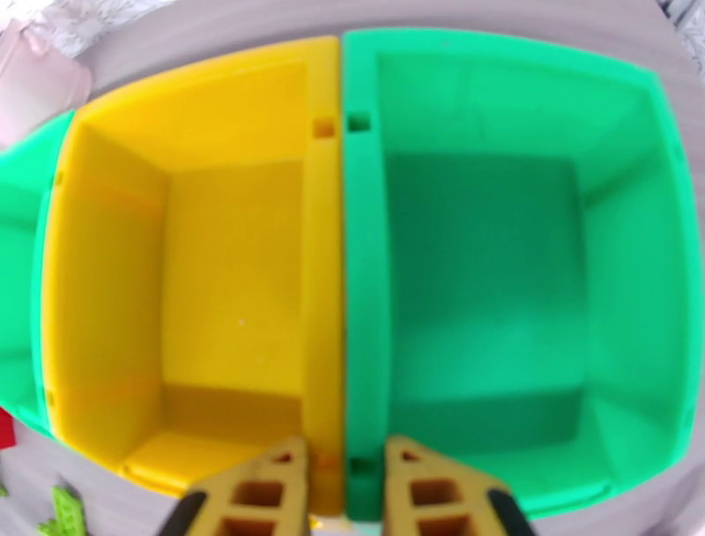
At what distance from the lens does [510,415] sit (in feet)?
0.495

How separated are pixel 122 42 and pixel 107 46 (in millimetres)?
22

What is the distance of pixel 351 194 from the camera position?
3.65 inches

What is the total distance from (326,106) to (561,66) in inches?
3.05

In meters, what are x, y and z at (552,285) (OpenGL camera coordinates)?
(0.096, -0.007, -0.155)

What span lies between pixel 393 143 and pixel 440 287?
0.221 ft

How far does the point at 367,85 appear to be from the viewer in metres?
0.094

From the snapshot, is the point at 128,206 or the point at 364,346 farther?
the point at 128,206

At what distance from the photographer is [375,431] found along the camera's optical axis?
0.282 ft

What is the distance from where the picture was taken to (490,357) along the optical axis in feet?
0.511

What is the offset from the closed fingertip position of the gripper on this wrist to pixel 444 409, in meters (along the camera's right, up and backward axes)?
(0.041, -0.014, -0.066)

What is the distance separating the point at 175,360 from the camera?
174 mm

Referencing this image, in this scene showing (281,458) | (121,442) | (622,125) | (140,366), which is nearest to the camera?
(281,458)

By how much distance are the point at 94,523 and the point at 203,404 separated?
0.638 ft

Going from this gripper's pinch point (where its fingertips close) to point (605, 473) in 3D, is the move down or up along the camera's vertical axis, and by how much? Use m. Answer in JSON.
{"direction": "down", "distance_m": 0.038}

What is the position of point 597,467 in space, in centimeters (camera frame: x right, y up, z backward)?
(10.9, -8.6, -11.2)

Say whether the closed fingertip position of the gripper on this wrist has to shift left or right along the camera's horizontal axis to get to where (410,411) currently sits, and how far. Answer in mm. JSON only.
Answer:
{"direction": "right", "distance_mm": 25}

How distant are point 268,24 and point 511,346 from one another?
0.767 ft

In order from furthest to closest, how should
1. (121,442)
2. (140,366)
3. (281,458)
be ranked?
(140,366), (121,442), (281,458)

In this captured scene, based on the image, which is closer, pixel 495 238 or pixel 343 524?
pixel 343 524

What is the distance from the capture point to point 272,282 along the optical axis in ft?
0.567

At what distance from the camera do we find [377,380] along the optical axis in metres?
0.088

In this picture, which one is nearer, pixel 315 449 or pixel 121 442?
pixel 315 449

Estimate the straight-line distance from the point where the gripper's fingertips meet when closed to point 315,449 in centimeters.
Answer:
1.1

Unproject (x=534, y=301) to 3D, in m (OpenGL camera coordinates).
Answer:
(0.086, -0.014, -0.155)

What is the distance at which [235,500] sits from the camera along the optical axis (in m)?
0.062

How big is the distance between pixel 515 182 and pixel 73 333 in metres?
0.209
